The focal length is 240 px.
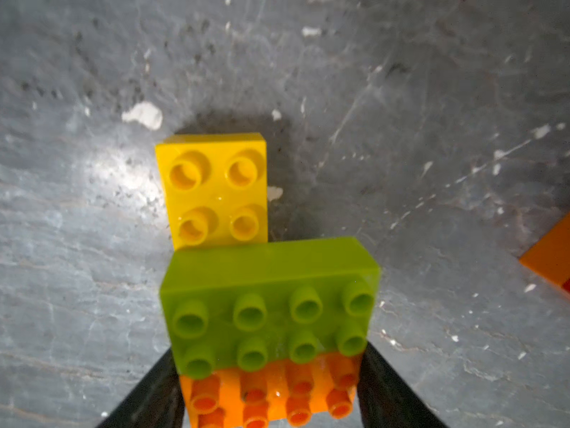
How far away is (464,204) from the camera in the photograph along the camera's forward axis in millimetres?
111

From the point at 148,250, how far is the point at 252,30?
0.087 metres

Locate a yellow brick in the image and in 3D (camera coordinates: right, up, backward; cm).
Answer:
(216, 189), at (-2.1, 0.7, -7.3)

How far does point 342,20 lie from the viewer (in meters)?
0.078

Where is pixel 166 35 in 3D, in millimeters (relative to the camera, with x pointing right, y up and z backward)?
(-37, 51, -73)

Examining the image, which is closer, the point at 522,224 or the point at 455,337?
the point at 522,224

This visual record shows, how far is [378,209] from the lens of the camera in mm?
107

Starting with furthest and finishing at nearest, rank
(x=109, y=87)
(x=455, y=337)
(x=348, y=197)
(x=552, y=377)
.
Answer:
(x=552, y=377) > (x=455, y=337) > (x=348, y=197) > (x=109, y=87)

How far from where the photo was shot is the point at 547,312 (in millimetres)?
150

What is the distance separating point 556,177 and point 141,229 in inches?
7.18

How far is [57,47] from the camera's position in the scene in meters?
0.070

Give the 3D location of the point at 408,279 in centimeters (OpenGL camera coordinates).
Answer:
(6.4, -3.2, -12.6)

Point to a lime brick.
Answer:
(268,296)

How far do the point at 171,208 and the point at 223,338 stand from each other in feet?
0.134

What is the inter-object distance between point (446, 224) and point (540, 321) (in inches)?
4.18

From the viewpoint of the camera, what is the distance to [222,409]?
0.086 meters

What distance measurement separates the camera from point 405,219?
0.111 meters

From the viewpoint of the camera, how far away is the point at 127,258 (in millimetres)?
100

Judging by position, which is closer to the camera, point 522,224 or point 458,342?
point 522,224

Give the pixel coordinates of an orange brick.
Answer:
(271, 396)
